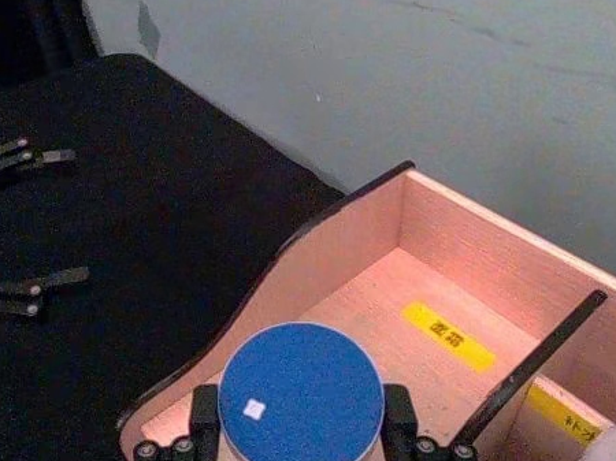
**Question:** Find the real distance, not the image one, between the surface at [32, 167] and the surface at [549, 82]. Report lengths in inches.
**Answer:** ~11.3 in

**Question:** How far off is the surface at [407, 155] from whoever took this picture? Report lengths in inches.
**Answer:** ~16.1 in

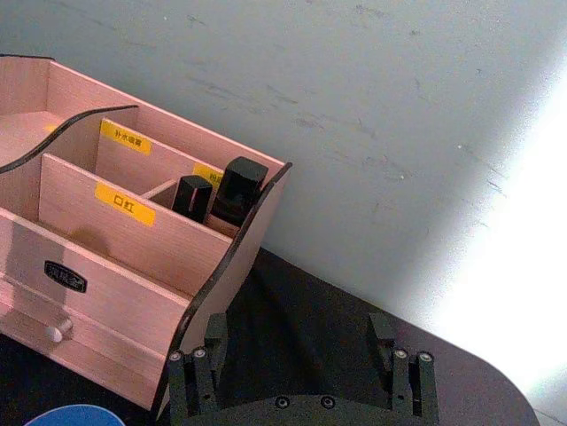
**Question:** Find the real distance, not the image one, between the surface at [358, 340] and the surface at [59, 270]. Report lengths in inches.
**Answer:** ~11.0 in

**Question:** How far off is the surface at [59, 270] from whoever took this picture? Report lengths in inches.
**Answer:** ~8.4 in

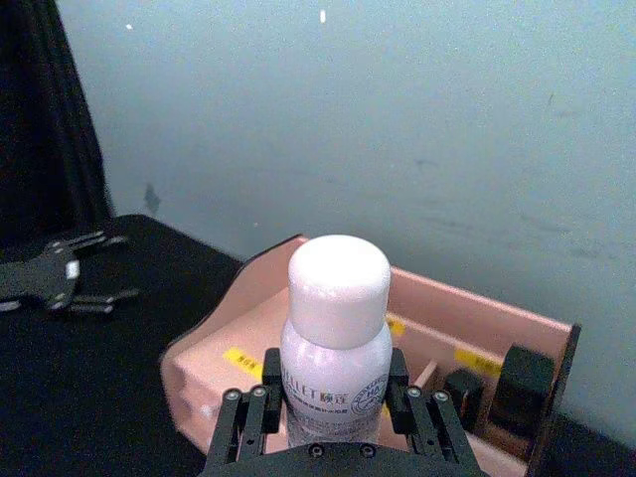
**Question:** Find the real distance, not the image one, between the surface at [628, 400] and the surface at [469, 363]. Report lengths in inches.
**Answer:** ~7.5 in

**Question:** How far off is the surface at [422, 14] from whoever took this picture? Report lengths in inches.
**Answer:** ~13.9 in

